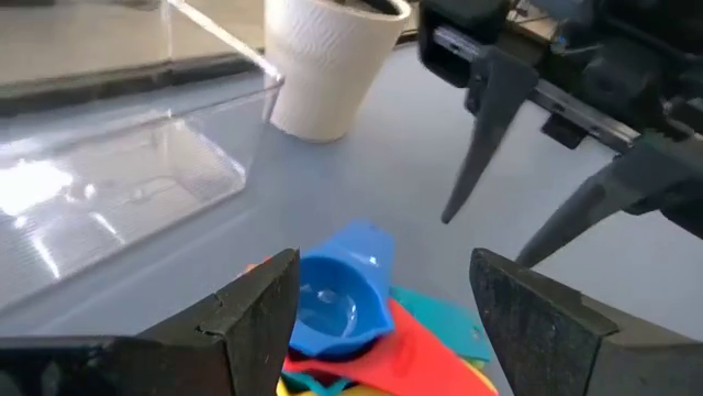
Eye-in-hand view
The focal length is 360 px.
(1) the camera and the basket at x=122, y=177 less than 45 centimeters apart?
Solution: Yes
(2) What's the z-distance of the point at x=335, y=369 from the camera? Use cm.
Solution: 14.0 centimeters
(3) Give the 3D distance separating the basket at x=122, y=177 and the point at x=2, y=140. Use cm.
Solution: 8.5 centimeters
